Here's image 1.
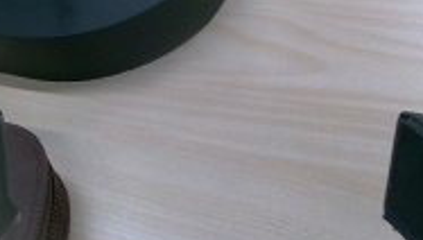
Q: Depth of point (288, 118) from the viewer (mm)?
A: 205 mm
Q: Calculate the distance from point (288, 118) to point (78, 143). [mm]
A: 90 mm
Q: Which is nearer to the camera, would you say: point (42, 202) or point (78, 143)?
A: point (42, 202)
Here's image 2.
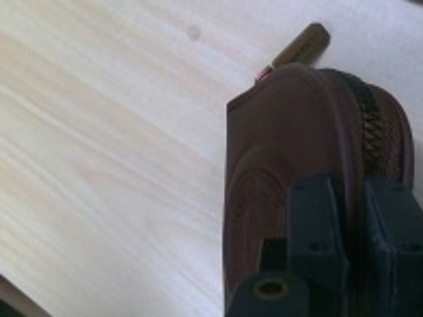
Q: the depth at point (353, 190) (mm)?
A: 93 mm
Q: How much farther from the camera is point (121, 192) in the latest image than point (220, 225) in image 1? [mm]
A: 39 mm
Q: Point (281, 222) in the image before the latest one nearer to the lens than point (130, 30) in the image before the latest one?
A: yes
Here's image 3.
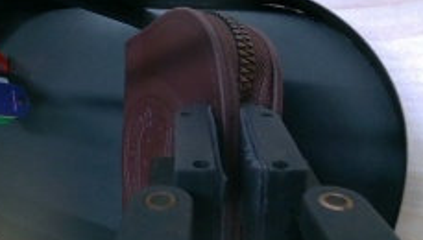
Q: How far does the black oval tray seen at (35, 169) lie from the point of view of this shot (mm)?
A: 258 mm
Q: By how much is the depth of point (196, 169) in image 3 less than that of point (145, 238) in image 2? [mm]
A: 137 mm
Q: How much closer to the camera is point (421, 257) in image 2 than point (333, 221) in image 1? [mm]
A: 110 mm
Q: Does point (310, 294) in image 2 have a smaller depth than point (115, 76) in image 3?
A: yes
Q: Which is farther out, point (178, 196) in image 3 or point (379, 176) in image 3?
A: point (379, 176) in image 3
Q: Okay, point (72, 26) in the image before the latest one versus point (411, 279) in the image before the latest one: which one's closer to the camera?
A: point (411, 279) in the image before the latest one
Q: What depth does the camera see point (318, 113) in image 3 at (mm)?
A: 185 mm
